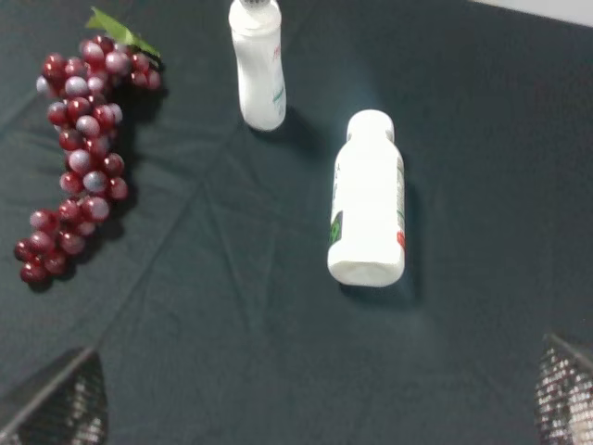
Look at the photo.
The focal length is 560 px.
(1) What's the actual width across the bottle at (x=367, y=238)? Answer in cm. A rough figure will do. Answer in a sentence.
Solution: A grasp on the bottle at (x=367, y=238) requires a jaw opening of about 6 centimeters.
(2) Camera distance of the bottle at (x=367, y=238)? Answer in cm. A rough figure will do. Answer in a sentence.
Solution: Looking through the camera, the bottle at (x=367, y=238) is about 41 centimeters away.
